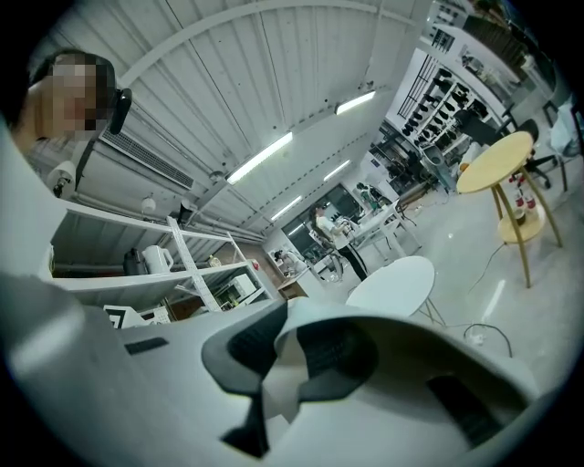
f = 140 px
Report the depth value at the table near column 397, row 281. (Unit: m) 0.54 metres
Give the depth of the point at column 224, row 208 relative to the camera. (Unit: m) 2.95 metres
Need to know the nearer one: the point at column 178, row 189 or the point at column 332, row 150. The point at column 178, row 189
Roughly how far is the table near column 397, row 281 from the point at column 332, row 150 in the actual scene? (Unit: m) 4.26 metres
Could you tell me how far apart the point at column 238, row 142 and the point at column 178, row 189 really are? (Unit: m) 1.10 metres
Can you tell how far the point at column 165, row 206 is from the camera? (Unit: m) 1.42 metres
What is the distance between the camera and the point at column 238, row 142? (Unit: m) 1.81 metres
